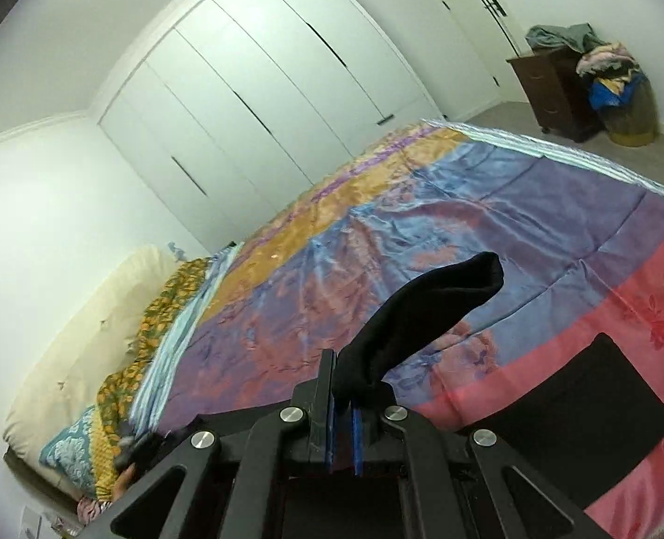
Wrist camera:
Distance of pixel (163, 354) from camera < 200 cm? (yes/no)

yes

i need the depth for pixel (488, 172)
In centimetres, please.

54.7 cm

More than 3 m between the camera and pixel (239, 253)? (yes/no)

no

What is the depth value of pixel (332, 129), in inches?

80.5 in

